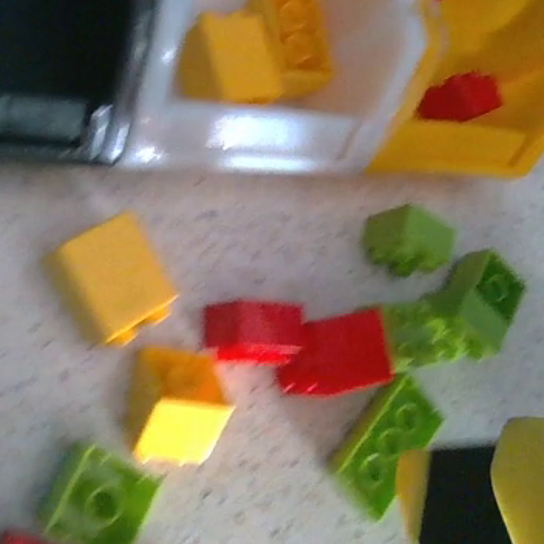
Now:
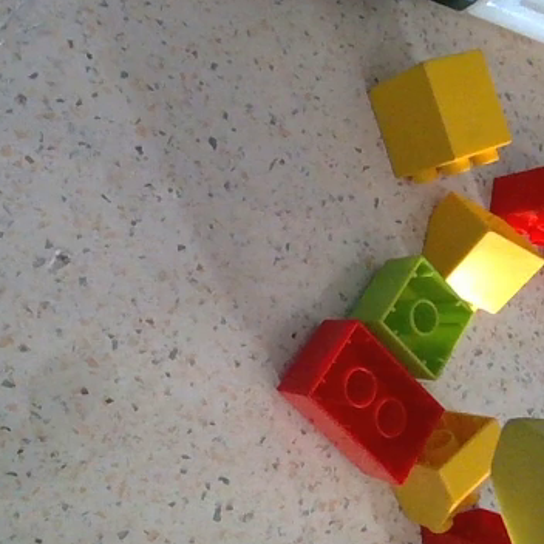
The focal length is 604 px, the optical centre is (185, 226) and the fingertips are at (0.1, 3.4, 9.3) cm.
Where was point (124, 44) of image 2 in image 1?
out of view
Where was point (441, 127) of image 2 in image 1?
[91, 306]
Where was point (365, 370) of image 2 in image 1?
out of view
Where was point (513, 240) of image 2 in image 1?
[193, 397]
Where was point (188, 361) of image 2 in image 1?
out of view
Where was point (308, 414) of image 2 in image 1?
out of view
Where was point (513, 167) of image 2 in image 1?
[224, 289]
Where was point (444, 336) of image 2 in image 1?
[131, 515]
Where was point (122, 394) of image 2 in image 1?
out of view
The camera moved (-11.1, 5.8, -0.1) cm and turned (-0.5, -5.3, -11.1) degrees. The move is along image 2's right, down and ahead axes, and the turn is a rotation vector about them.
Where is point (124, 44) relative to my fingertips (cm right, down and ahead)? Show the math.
Match in image 1: out of view, so can't triangulate
Depth ~ 20.6 cm
Right of the camera = (x - centre x) * depth / focal length = (124 - 185) * 20.6 / 604 = -2.1 cm
Down from the camera = (y - centre y) * depth / focal length = (44 - 226) * 20.6 / 604 = -6.2 cm
Offset = (right, down, depth) - fingertips = (-2.1, -6.2, 20.6) - (0.1, 3.4, 9.3) = (-2.2, -9.6, 11.3) cm
Between the fingers? no
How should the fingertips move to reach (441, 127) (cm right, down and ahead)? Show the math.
Match in image 1: (91, 306)
Lens distortion: small
With the camera's turn undone = (91, 306) rotated by (0.5, 5.3, 11.1) degrees = (134, 286)
Parallax in x = 134 - 441 = -307 px
Pixels from centre = 134 - 185 = -51 px
Depth = (focal length * move right - pixels from centre * move ahead) / parallax = (604 * (-11.1) - (-51) * (-0.1)) / (-307) = (-6704.4 - 5.1) / (-307) = -6709.5 / (-307) = 21.9 cm
Right of the camera = (x - centre x) * depth / focal length = (441 - 185) * 21.9 / 604 = 9.3 cm
Down from the camera = (y - centre y) * depth / focal length = (127 - 226) * 21.9 / 604 = -3.6 cm
Offset = (right, down, depth) - fingertips = (9.3, -3.6, 21.9) - (0.1, 3.4, 9.3) = (9.2, -7.0, 12.6) cm
Between the fingers? no
